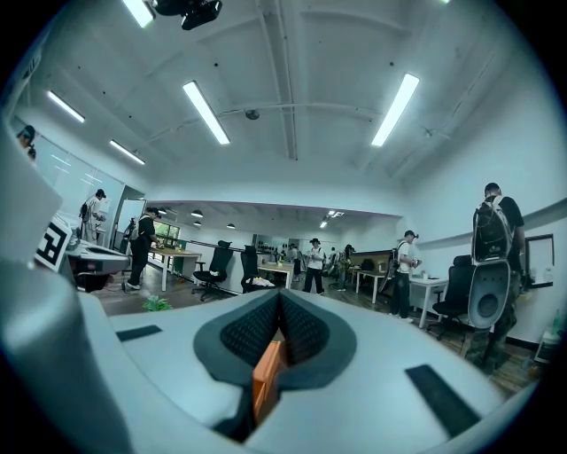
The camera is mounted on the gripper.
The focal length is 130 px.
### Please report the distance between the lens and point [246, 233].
I'd say 543.3 centimeters.

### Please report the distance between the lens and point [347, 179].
I'd say 292.9 centimeters.

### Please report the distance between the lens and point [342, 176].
I'd say 296.2 centimeters.

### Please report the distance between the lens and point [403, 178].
I'd say 269.9 centimeters.

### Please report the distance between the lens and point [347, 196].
I'd say 285.1 centimeters.

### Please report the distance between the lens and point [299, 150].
I'd say 285.5 centimeters.

